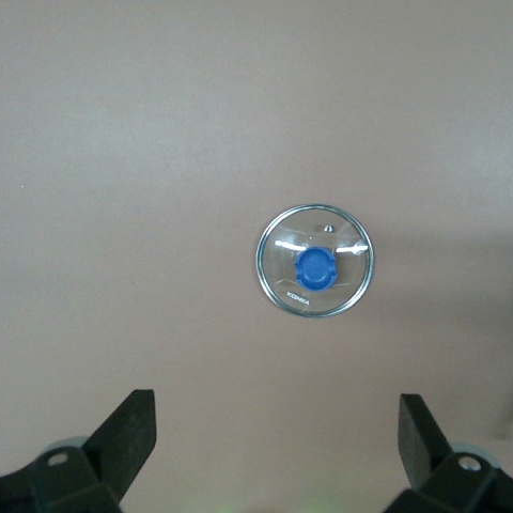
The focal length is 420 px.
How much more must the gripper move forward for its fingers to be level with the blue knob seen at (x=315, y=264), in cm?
39.6 cm

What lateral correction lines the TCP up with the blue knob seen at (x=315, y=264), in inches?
1.0 in to the right

